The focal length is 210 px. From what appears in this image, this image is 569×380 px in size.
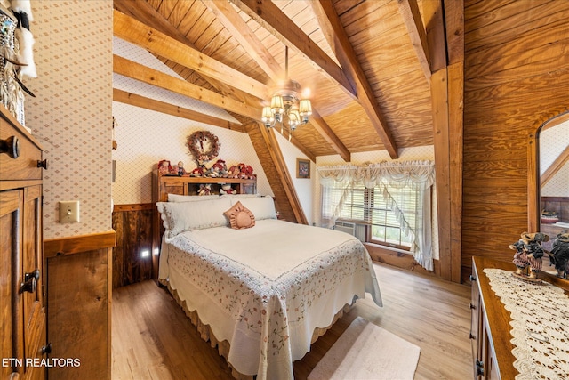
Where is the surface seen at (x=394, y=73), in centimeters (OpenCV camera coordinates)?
(112, -119, 212)

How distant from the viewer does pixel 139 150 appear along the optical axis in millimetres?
2812

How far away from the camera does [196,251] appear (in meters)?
1.94

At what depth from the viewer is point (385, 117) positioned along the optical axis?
2730 mm

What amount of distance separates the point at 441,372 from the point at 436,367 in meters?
0.04

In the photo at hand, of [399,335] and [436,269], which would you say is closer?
[399,335]

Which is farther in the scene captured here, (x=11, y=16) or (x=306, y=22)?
(x=306, y=22)

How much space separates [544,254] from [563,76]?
4.59 ft

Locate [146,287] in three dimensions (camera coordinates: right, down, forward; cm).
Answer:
(-177, 125, 266)

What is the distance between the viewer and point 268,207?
3.45 m

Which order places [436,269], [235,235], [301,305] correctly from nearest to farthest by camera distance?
1. [301,305]
2. [235,235]
3. [436,269]

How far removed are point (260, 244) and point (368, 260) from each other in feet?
3.99

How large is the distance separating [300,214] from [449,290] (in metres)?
2.57

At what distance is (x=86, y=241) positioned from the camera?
3.44 ft

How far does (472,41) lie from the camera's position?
1.74 m

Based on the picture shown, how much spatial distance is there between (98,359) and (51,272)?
52 centimetres

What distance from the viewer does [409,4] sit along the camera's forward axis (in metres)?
1.38

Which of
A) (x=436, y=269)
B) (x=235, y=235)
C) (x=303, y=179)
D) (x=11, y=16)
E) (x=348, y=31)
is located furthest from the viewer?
(x=303, y=179)

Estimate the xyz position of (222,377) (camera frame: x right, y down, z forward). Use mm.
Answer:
(-439, 1332, 1476)

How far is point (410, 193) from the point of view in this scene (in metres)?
3.21

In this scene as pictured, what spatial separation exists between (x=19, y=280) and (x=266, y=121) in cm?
195

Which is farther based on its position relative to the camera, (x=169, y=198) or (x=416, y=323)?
(x=169, y=198)

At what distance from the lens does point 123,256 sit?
2699 mm
